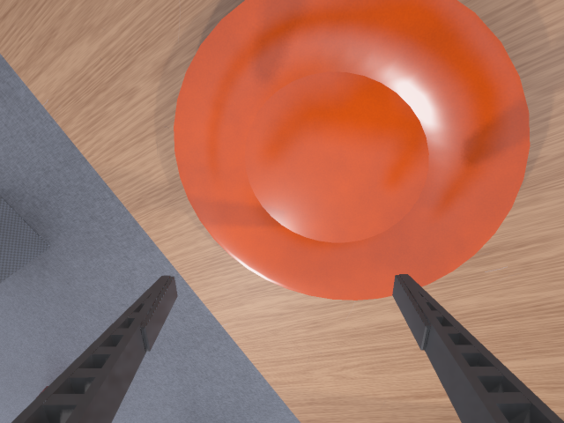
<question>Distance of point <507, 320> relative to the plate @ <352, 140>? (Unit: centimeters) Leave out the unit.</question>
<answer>16.4</answer>
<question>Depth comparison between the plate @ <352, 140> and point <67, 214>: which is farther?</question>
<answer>point <67, 214></answer>
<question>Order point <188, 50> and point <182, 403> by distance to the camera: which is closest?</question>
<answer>point <188, 50></answer>
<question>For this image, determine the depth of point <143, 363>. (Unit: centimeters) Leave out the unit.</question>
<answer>181.6</answer>
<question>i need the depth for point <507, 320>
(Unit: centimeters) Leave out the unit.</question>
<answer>21.3</answer>
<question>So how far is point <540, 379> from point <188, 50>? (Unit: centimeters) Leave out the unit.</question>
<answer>32.6</answer>
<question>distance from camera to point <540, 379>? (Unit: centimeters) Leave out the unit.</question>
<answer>23.2</answer>
